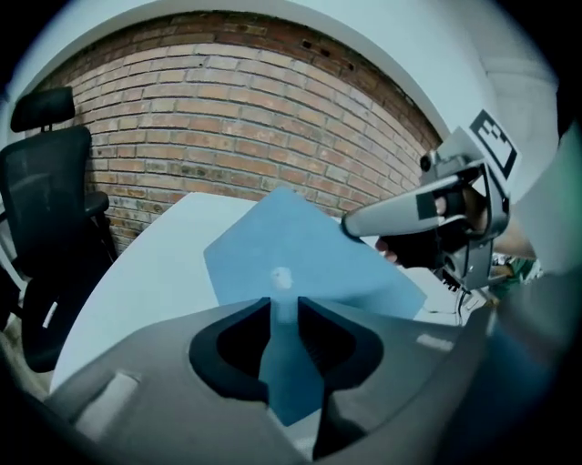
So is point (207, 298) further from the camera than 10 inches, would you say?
no
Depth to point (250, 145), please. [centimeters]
43.3
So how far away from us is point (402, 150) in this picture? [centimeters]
55.2
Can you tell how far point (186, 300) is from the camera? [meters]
0.118
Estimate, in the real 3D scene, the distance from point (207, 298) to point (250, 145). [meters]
0.495
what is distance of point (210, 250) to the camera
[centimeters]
17.9
